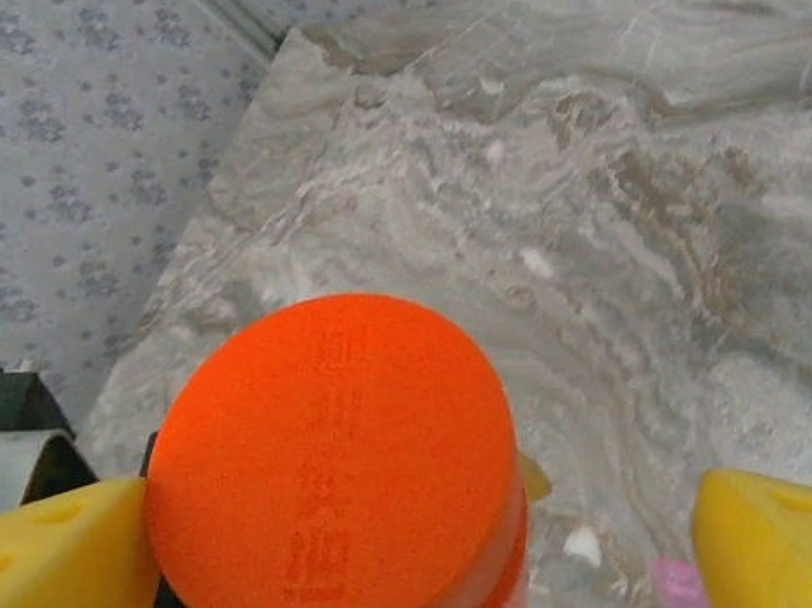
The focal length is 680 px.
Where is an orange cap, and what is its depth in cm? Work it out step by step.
Position in the image: (336, 515)
Edges: (149, 480), (520, 480)
Span in the image = 520 − 149 = 371 px
True span ≈ 4.8 cm
Depth = focal length × true span ÷ span in the image = 680 × 4.8 ÷ 371 = 8.8 cm
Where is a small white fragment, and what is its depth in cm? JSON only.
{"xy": [581, 544], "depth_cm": 36.0}
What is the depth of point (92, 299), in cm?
73.1
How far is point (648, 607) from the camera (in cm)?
32.9
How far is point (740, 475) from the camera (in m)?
0.09
